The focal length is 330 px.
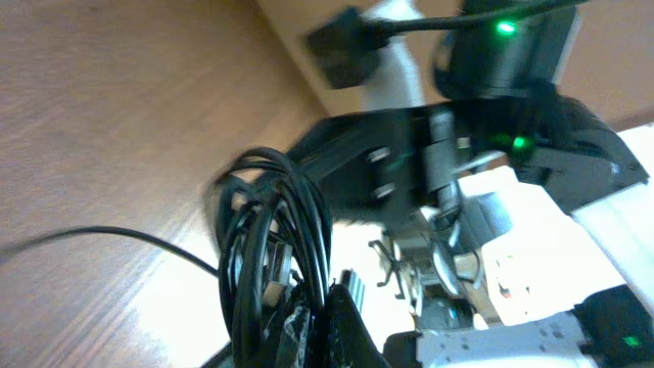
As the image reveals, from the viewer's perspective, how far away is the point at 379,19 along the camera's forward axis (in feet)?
0.628

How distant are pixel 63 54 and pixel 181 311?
0.995 ft

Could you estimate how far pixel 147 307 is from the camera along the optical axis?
0.337 m

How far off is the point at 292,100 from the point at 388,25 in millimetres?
563

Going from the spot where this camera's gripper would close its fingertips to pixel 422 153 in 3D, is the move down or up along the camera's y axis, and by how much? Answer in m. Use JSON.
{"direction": "up", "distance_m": 0.052}

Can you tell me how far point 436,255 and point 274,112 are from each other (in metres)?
2.095

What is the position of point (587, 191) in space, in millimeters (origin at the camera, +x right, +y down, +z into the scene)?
(189, 5, 240)

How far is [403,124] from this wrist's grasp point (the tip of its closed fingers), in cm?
11.8

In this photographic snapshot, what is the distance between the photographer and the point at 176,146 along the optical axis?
1.418ft

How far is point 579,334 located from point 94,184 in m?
0.543

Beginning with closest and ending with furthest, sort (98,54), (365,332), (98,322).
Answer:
(365,332) < (98,322) < (98,54)

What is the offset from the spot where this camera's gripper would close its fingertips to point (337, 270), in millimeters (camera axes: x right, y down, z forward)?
(21, 137, 564)

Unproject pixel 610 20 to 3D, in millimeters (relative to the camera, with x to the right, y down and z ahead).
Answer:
(509, -294, 591)

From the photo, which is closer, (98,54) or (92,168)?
(92,168)

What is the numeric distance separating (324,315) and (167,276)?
0.343 metres

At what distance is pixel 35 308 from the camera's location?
0.870 feet

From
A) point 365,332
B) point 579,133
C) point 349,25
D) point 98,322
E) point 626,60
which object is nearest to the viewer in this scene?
point 365,332

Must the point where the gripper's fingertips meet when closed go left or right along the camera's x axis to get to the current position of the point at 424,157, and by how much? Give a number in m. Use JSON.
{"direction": "right", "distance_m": 0.057}

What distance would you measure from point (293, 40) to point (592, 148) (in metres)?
0.675

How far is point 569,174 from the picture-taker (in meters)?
0.231

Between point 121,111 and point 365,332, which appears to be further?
point 121,111

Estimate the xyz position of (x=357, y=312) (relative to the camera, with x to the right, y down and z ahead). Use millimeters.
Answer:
(7, 29, 75)

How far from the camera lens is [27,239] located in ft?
0.901

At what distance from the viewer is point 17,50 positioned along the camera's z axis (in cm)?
31.6

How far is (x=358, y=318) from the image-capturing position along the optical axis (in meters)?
0.072

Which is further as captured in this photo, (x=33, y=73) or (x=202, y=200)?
(x=202, y=200)

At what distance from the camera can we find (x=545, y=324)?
396 mm
